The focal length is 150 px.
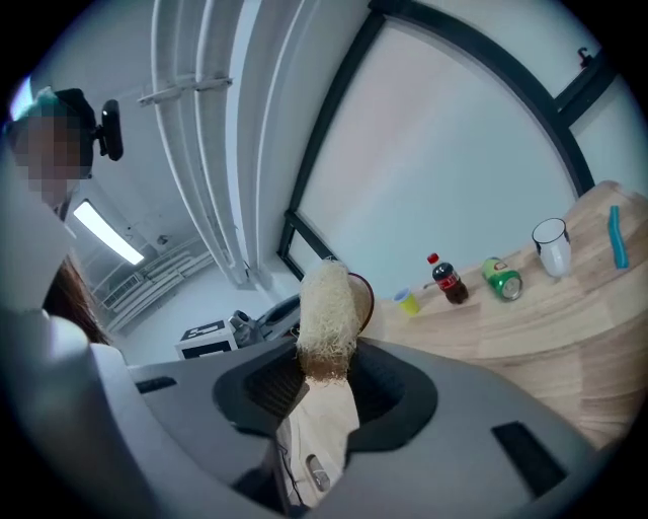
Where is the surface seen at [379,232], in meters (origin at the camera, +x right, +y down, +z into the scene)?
(0.370, -0.182, 0.989)

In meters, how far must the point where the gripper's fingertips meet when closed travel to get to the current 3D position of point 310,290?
0.031

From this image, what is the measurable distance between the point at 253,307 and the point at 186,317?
1.105 m

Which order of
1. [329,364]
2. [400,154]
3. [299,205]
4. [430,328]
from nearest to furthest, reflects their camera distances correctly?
[329,364], [430,328], [400,154], [299,205]

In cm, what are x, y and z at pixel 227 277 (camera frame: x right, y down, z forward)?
(-133.9, 24.2, 190.5)

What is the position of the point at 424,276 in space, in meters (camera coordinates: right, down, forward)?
(0.657, 0.108, 0.894)

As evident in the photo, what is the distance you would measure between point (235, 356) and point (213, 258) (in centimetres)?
277.7

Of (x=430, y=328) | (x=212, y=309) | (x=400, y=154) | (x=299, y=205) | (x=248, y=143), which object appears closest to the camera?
(x=430, y=328)

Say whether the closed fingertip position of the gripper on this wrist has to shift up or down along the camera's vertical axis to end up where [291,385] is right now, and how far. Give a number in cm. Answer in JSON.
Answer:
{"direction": "down", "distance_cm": 2.8}

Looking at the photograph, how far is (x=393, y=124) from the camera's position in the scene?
1.859ft

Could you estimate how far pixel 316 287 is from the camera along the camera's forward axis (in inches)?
4.18

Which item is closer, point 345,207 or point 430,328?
point 430,328

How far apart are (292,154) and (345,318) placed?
118.3 cm

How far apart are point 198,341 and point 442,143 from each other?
0.941 m

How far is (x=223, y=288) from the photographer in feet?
7.328

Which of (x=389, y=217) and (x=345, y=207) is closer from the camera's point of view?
(x=389, y=217)

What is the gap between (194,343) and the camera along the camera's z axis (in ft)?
0.356

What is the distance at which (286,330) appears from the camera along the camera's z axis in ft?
0.526

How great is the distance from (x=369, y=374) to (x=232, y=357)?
0.243ft

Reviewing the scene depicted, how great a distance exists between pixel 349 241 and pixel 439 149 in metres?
0.866

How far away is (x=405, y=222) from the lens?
819mm

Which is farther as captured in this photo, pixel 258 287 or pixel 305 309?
pixel 258 287

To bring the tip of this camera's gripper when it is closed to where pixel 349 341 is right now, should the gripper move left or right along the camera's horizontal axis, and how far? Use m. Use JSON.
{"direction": "right", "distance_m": 0.023}

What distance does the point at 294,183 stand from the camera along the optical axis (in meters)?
1.250

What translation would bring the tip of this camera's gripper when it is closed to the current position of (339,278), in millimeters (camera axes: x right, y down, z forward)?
(18, -40, 1)

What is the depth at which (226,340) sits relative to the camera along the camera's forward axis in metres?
0.121

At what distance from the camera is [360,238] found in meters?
1.129
